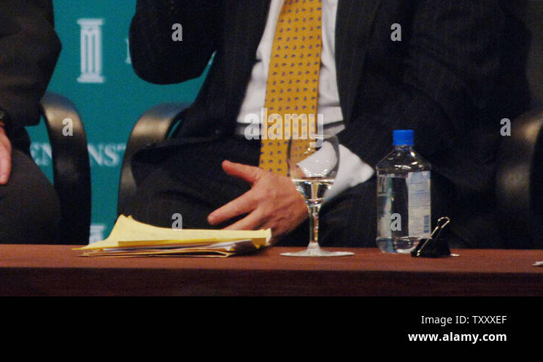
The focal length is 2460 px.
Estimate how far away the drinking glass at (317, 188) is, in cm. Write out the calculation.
Edge pixels: (318, 137), (334, 257)
Actual span ~ 20.1 cm
Span in pixels = sqrt((334 - 318)**2 + (257 - 137)**2) = 121 px
Depth = focal length * actual span / span in pixels = 2460 * 20.1 / 121 = 408.6 cm
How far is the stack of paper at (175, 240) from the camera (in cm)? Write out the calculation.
Edge pixels: (90, 244), (268, 246)
Actual span ~ 27.6 cm
Span in pixels = sqrt((268 - 90)**2 + (246 - 244)**2) = 178 px
Depth = focal length * actual span / span in pixels = 2460 * 27.6 / 178 = 381.4 cm
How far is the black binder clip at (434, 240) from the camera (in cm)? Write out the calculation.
Edge pixels: (441, 217), (440, 258)
Actual span ~ 6.4 cm
Span in pixels = sqrt((441 - 440)**2 + (258 - 217)**2) = 41 px
Depth = focal length * actual span / span in pixels = 2460 * 6.4 / 41 = 384.0 cm
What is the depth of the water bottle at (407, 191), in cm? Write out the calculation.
Edge pixels: (403, 129), (404, 253)
Actual span ~ 20.7 cm
Span in pixels = sqrt((404 - 403)**2 + (253 - 129)**2) = 124 px
Depth = focal length * actual span / span in pixels = 2460 * 20.7 / 124 = 410.7 cm
